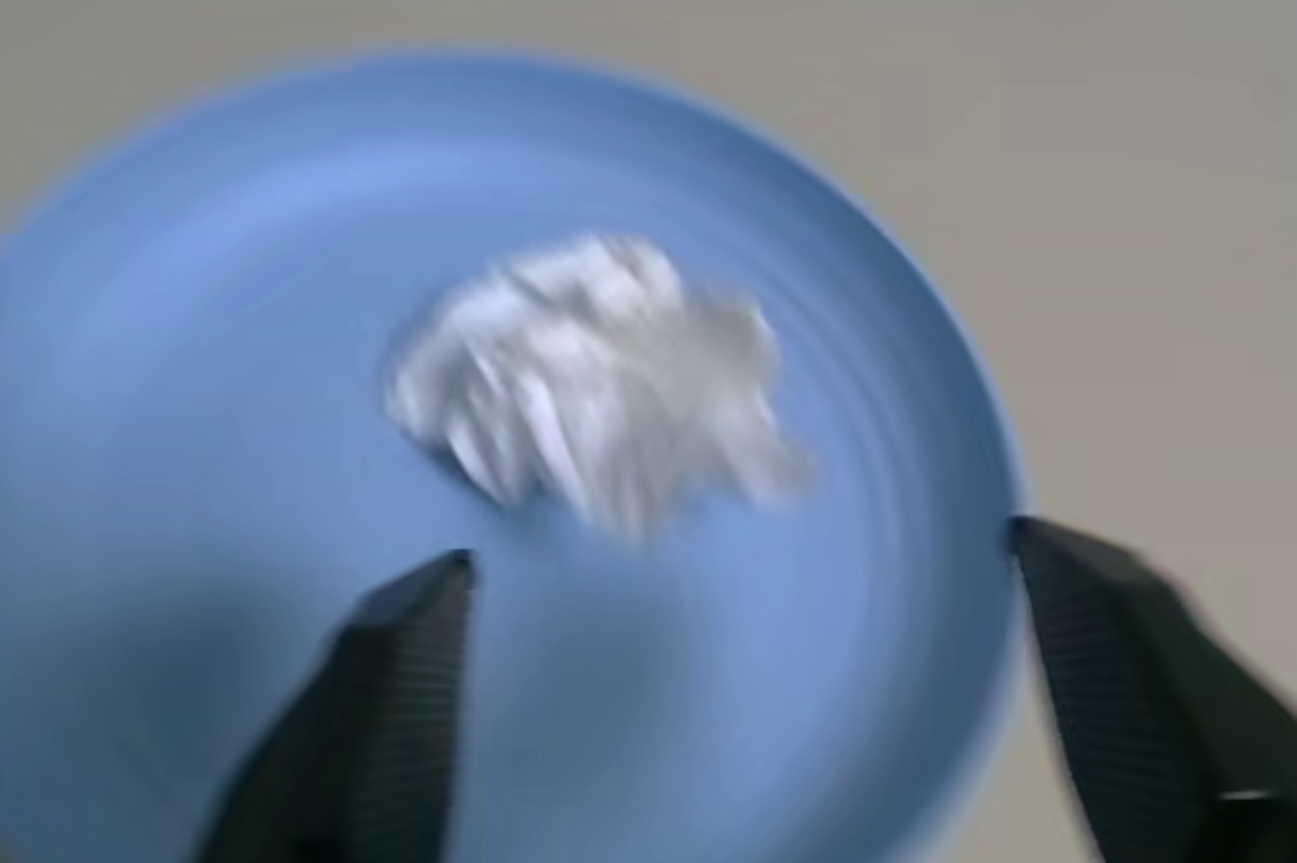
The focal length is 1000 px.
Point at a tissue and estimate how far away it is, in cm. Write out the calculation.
Position in the image: (580, 374)
Edge pixels: (418, 441), (775, 343)
Size in pixels = √((775 - 418)² + (441 - 343)²) = 370 px
Physical size ≈ 8.1 cm
Depth = focal length × physical size / size in pixels = 1000 × 8.1 / 370 = 21.9 cm
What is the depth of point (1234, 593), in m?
0.235
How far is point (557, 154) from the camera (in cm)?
22.7
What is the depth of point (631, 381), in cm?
21.2
